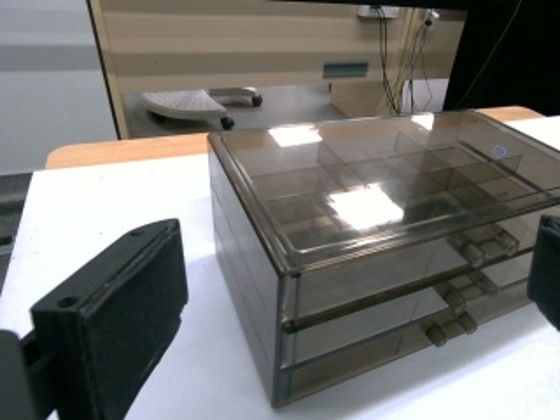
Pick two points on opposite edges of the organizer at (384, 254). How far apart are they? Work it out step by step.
Actual size: about 16.1 cm
Edges: (383, 120), (460, 334)
Apparent size = sqrt((460 - 383)^2 + (334 - 120)^2) = 227 px
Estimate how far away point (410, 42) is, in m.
1.528
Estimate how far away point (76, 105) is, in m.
1.184
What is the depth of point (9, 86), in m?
1.085
